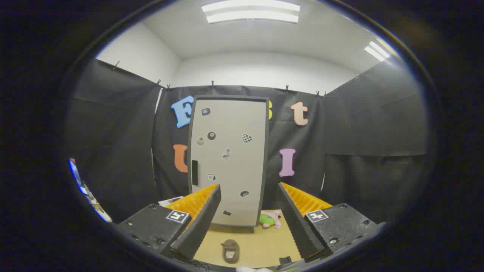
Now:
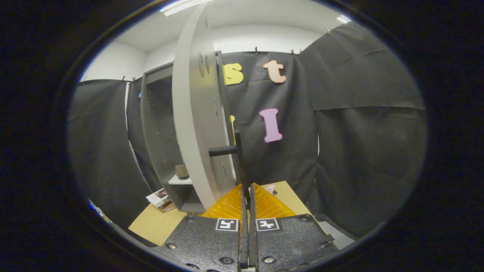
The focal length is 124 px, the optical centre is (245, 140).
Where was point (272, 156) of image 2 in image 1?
hidden
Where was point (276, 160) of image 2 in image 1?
hidden
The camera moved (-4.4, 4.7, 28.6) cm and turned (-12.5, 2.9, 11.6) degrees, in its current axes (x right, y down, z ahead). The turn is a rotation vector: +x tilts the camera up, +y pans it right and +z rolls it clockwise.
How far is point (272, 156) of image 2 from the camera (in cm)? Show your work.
Match in image 1: hidden, so can't triangulate
Depth ≈ 49.1 cm
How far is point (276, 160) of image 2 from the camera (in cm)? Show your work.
Match in image 1: hidden, so can't triangulate
Depth ≈ 49.6 cm
